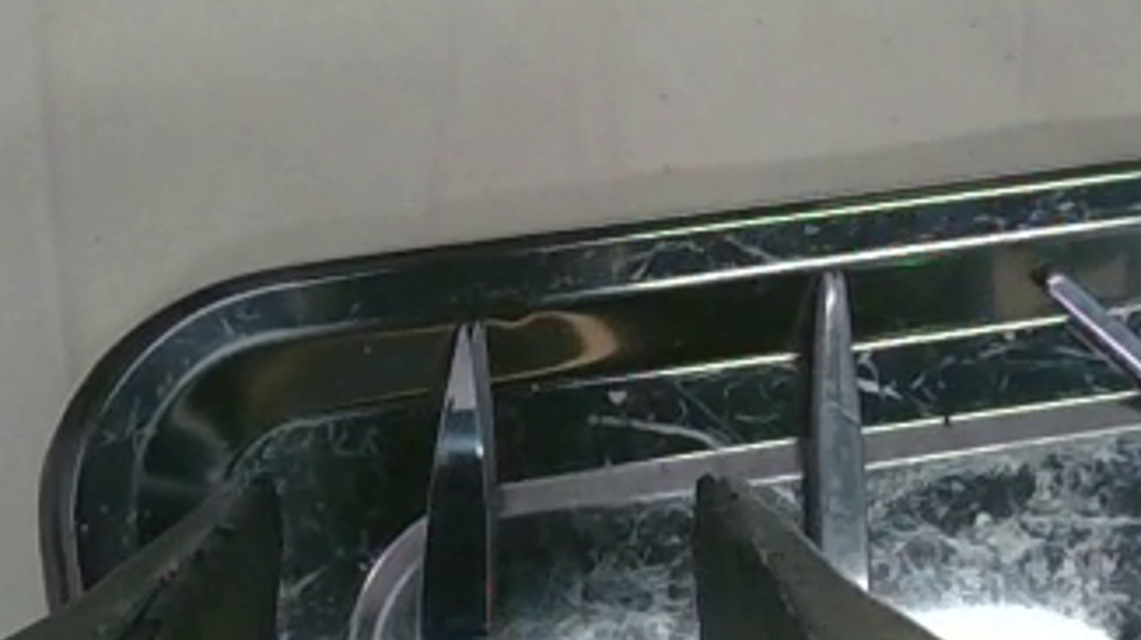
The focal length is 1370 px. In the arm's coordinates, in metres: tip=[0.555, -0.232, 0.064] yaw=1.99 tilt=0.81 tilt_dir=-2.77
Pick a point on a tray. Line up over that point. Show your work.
Tray: at (302, 337)
Spot straight below the gripper: (487, 437)
Gap right in the picture ≈ -0.025 m
Gap up in the picture ≈ 0.015 m
Picture right, in the arm's axes = (cos(yaw), sin(yaw)) = (cos(1.99), sin(1.99)) = (-0.407, 0.913)
Picture up, in the arm's axes = (-sin(yaw), cos(yaw)) = (-0.913, -0.407)
Move = gap right * picture right + gap up * picture up = -0.025 * (-0.407, 0.913) + 0.015 * (-0.913, -0.407) = (-0.004, -0.029) m
Target = tip + move = (0.555, -0.232) + (-0.004, -0.029) = (0.551, -0.261) m
Length of the move = sqrt((-0.004)^2 + (-0.029)^2) = 0.029 m
Already lined up (within 0.02 m)? 0.029 >= 0.02, so no
